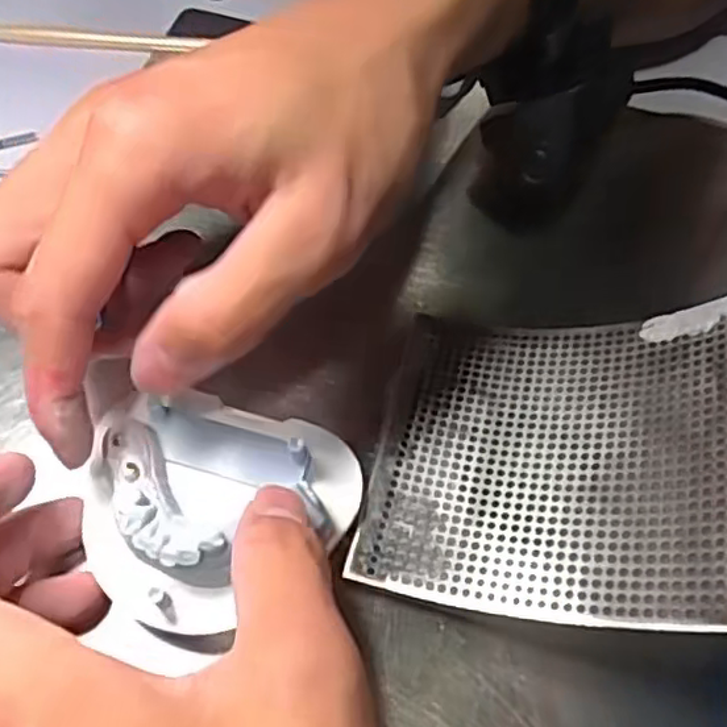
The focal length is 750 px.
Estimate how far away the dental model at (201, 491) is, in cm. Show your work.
Opposite edges: (82, 510), (358, 510)
Physical size ≈ 7.7 cm
Size in pixels = 358 - 82 = 276 px
Depth = focal length × physical size / size in pixels = 750 × 7.7 / 276 = 20.9 cm
